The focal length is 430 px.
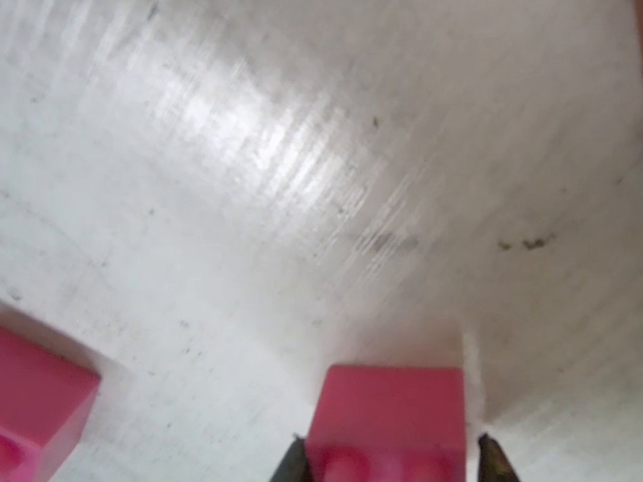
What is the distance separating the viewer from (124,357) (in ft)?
0.37

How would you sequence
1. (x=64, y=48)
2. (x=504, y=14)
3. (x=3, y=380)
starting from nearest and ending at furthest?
(x=504, y=14)
(x=64, y=48)
(x=3, y=380)

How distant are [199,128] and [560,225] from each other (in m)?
0.07

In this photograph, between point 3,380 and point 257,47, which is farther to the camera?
point 3,380

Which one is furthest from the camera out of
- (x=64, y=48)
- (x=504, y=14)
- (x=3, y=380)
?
(x=3, y=380)

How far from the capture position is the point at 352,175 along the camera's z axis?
3.11 inches

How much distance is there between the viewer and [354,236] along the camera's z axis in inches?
3.33

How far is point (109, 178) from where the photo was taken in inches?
3.57

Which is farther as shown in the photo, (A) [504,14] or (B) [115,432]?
(B) [115,432]

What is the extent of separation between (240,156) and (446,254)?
0.04 meters

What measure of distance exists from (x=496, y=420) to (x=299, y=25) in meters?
0.09

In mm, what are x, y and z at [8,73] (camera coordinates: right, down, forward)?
(-53, -28, 85)

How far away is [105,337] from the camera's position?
0.365ft

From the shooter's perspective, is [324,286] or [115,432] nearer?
[324,286]

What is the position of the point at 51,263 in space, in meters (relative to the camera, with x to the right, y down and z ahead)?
(-0.056, 0.004, 0.104)

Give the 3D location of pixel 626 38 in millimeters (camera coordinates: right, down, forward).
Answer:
(46, -29, 57)

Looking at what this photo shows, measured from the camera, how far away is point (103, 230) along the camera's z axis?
0.318 ft

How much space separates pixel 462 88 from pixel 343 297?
0.05m

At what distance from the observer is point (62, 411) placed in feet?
0.36

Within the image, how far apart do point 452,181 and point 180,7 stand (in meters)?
0.05

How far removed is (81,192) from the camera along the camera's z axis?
9.4 cm

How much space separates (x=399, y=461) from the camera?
0.08m
